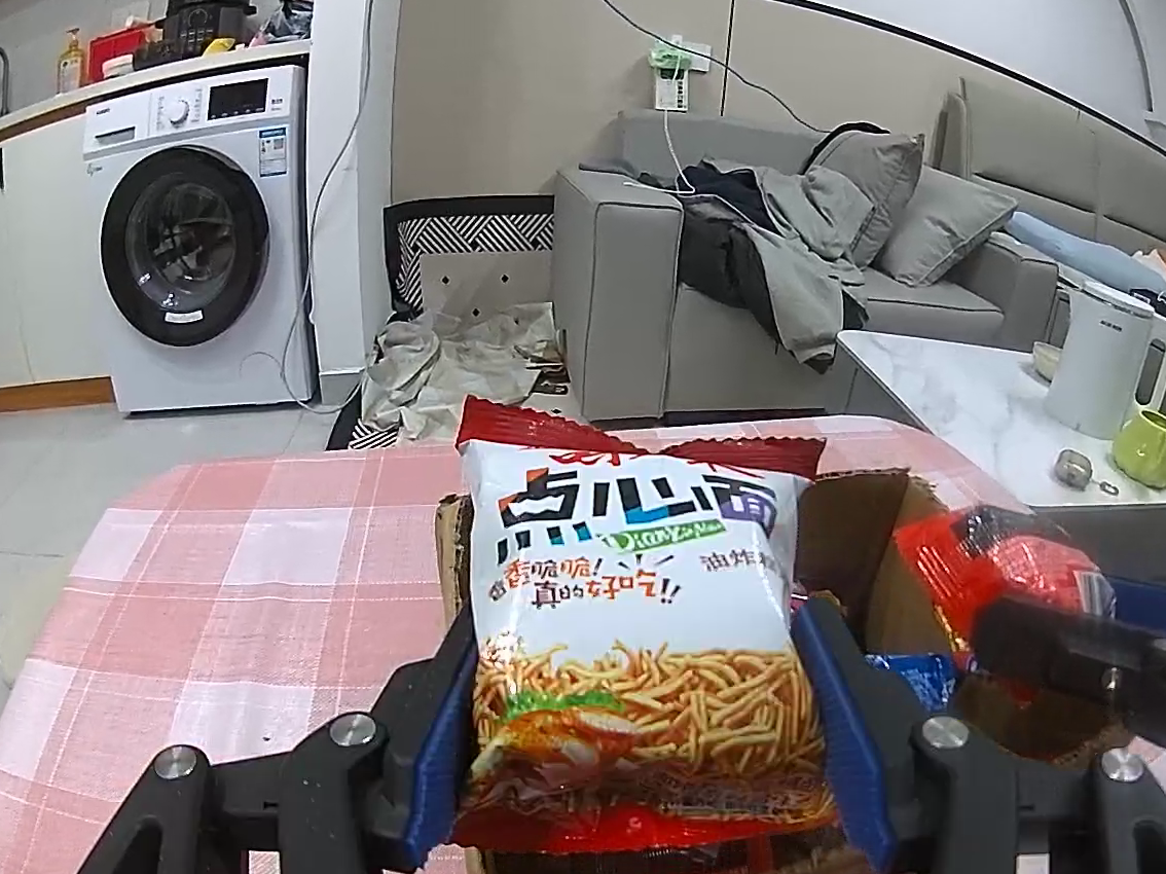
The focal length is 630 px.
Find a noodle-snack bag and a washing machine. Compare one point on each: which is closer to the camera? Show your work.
Noodle-snack bag: pixel (642, 691), depth ≈ 8.5 cm
Washing machine: pixel (190, 167), depth ≈ 130.1 cm
Comparison: 8.5 < 130.1
Closer to the camera: noodle-snack bag
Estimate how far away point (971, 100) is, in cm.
241.4
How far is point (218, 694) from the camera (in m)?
0.278
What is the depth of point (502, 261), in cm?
241.5
